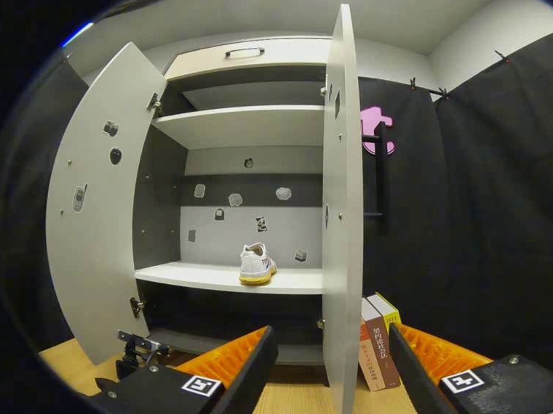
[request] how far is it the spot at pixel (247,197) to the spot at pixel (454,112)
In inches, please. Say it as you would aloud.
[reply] forty inches
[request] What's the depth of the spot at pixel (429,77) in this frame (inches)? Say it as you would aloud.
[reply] fifty-two inches
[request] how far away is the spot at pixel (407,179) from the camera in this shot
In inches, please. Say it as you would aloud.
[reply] thirty-two inches
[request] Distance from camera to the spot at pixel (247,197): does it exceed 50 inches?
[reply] no
